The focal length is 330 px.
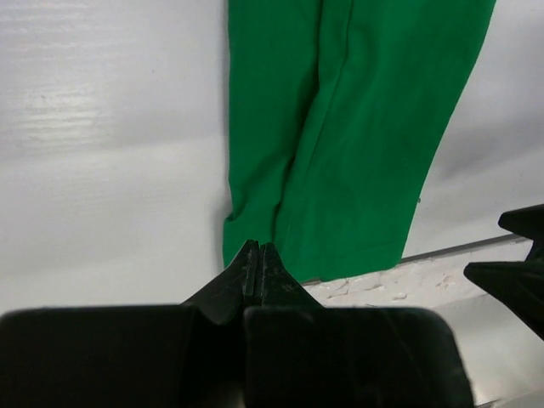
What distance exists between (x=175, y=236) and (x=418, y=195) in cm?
19.9

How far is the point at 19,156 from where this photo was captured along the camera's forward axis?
177 millimetres

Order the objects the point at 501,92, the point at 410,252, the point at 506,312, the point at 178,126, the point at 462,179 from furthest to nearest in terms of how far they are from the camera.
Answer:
1. the point at 506,312
2. the point at 410,252
3. the point at 462,179
4. the point at 501,92
5. the point at 178,126

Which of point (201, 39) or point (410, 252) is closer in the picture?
point (201, 39)

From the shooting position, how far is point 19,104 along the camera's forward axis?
0.164 meters

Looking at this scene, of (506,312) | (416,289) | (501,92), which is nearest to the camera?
(501,92)

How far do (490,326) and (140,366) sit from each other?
601 millimetres

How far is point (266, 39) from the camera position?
0.176 meters

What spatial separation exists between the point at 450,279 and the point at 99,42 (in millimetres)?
391

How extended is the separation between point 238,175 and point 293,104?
56 millimetres

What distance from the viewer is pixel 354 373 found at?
30mm

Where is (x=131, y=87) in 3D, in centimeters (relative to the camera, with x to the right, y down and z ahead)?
(-7.6, -6.4, 17.5)

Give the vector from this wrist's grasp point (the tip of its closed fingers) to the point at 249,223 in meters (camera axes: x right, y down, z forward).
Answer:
(-0.012, -0.006, 0.085)

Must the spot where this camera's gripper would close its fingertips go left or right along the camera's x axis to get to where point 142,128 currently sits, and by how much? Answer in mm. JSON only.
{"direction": "left", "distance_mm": 69}

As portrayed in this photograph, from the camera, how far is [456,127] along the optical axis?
258mm

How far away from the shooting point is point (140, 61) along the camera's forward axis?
0.169 m

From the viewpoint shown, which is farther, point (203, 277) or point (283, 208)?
point (203, 277)

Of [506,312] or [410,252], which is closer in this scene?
[410,252]

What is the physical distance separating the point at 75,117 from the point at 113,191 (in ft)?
0.158

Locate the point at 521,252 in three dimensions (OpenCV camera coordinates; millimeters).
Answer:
(293, 51, 389)

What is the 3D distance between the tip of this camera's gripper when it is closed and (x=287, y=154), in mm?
85

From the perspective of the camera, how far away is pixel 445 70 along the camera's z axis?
0.215m

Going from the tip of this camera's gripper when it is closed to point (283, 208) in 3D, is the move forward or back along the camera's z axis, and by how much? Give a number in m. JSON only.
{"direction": "forward", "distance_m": 0.085}

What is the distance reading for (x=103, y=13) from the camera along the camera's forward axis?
0.154 m

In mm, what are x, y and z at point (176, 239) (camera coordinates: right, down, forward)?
(-70, 22, 238)

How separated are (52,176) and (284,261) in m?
0.162

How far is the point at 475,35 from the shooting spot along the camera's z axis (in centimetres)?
21.1
